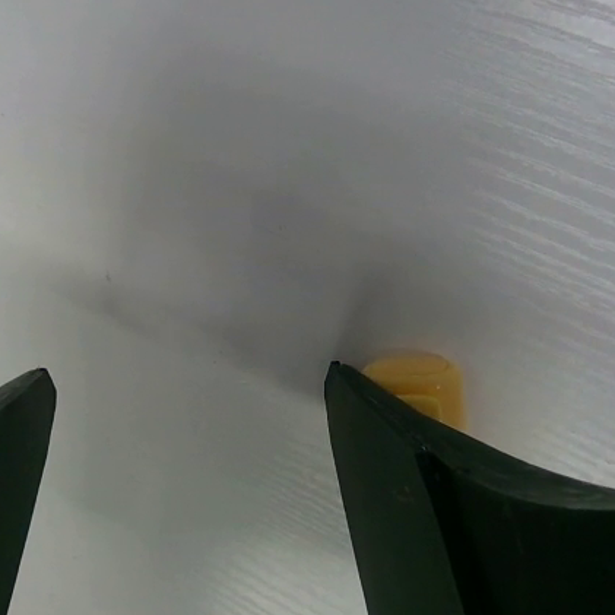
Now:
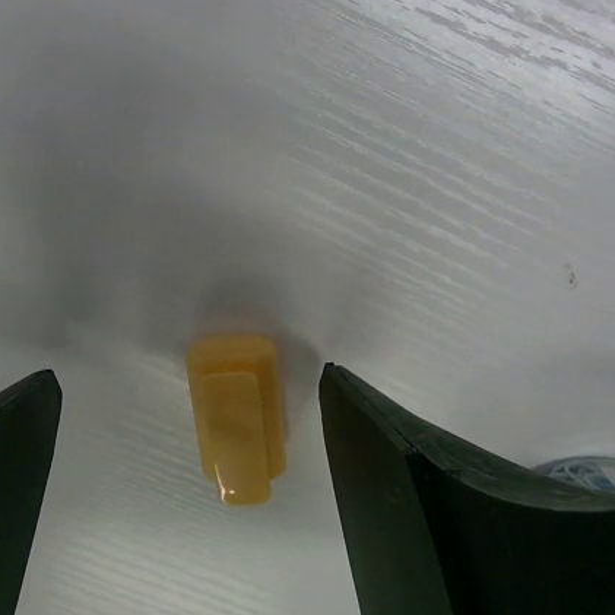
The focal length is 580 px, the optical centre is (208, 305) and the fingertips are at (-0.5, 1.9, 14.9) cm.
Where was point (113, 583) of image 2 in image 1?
out of view
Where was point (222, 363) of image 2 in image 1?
[399, 385]
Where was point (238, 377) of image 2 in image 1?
[419, 401]
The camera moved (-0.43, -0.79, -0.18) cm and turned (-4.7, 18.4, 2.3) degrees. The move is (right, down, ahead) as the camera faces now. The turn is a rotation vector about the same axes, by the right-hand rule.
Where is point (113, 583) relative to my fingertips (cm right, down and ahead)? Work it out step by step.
Match in image 1: out of view, so can't triangulate
Depth by eye ≈ 19.0 cm
Right of the camera = (x - centre x) · depth / focal length = (113 - 208) · 19.0 / 580 = -3.1 cm
Down from the camera = (y - centre y) · depth / focal length = (583 - 305) · 19.0 / 580 = 9.1 cm
From the fingertips = (right, down, depth) - fingertips = (-3.1, 9.1, 19.0) - (-0.5, 1.9, 14.9) = (-2.6, 7.2, 4.1) cm
Between the fingers? no
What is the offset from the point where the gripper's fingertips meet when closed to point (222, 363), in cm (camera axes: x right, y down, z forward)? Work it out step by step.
Match in image 1: (399, 385)
Lens distortion: small
With the camera's turn undone = (399, 385) rotated by (4.7, -18.4, -2.3) degrees = (207, 330)
Parallax in y = 330 - 363 = -33 px
Pixels from centre = 330 - 305 = 25 px
Depth = (focal length · move down - pixels from centre · move ahead) / parallax = (580 · (-0.79) - 25 · (-0.18)) / (-33) = (-458.2 - (-4.5)) / (-33) = -453.7 / (-33) = 13.7 cm
Right of the camera = (x - centre x) · depth / focal length = (222 - 208) · 13.7 / 580 = 0.3 cm
Down from the camera = (y - centre y) · depth / focal length = (363 - 305) · 13.7 / 580 = 1.4 cm
From the fingertips = (right, down, depth) - fingertips = (0.3, 1.4, 13.7) - (-0.5, 1.9, 14.9) = (0.8, -0.5, -1.2) cm
Between the fingers? maybe
